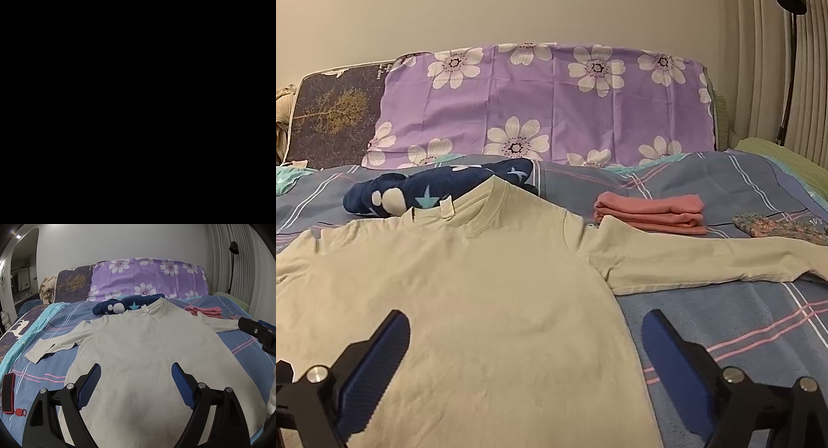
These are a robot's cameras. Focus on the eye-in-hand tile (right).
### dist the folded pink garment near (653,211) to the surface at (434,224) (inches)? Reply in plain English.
They're about 14.0 inches apart.

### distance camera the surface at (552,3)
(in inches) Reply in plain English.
Close to 43.7 inches.

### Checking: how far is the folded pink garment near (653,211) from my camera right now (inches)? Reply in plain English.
The depth is 19.0 inches.

